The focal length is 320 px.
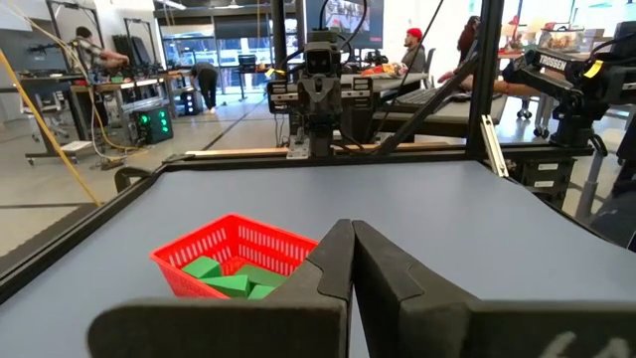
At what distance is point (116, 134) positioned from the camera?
412.3 cm

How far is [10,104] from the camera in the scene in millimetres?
4031

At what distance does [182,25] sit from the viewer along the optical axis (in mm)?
4549

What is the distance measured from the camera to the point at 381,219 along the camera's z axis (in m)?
0.498

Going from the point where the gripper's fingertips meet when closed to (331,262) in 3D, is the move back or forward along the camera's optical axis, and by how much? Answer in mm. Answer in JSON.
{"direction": "back", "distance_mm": 35}

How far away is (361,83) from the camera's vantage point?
1.856ft

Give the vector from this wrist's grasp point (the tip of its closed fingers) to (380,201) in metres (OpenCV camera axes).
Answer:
(0.093, 0.014, 0.446)

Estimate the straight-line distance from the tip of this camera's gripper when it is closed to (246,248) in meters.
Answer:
0.307

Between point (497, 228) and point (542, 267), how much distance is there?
9.4 centimetres

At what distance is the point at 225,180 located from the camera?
680mm

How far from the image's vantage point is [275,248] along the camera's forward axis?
0.366 meters

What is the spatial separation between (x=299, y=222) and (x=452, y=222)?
230 mm

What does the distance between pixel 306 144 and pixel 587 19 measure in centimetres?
409.0

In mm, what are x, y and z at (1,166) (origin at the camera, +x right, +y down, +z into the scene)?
(-3578, -177, 3572)

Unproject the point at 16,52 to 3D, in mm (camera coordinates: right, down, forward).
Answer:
(-3200, -1369, 3356)

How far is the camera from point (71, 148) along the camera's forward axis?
3592 millimetres

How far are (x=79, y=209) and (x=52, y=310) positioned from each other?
8.948ft

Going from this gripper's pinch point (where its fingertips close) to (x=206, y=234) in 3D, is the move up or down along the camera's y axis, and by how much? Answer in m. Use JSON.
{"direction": "down", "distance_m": 0.042}

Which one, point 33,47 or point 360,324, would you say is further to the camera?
point 33,47

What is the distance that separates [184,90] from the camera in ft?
15.107

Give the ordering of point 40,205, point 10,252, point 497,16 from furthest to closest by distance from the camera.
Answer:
point 40,205
point 10,252
point 497,16

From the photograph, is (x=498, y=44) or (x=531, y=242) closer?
(x=531, y=242)

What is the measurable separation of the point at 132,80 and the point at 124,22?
1.010 m

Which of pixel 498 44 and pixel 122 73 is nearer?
pixel 498 44

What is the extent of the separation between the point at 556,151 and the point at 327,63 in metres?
0.584

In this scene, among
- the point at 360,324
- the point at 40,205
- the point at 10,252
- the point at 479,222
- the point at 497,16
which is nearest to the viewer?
the point at 360,324

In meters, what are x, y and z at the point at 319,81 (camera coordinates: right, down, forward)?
(-0.002, -0.170, 0.539)
